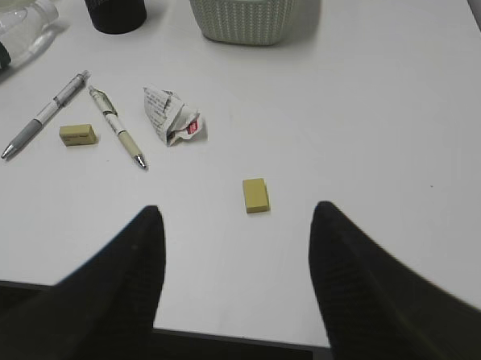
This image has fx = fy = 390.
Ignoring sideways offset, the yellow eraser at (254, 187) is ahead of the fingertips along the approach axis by 234 millimeters.
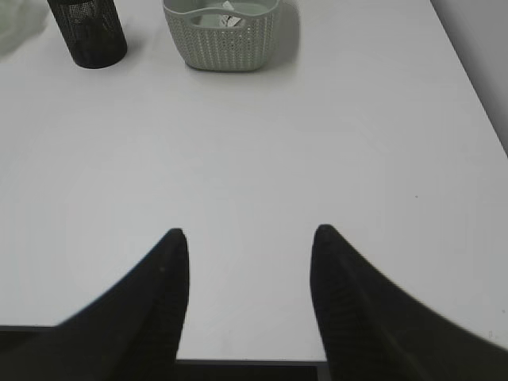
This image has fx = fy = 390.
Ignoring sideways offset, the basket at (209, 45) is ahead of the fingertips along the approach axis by 414 millimeters.
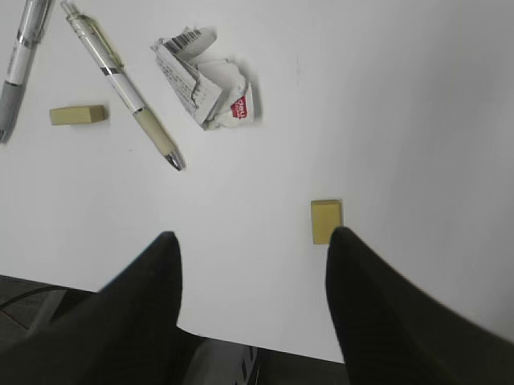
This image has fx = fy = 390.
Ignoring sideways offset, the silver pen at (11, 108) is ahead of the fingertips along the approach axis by 211 millimeters.
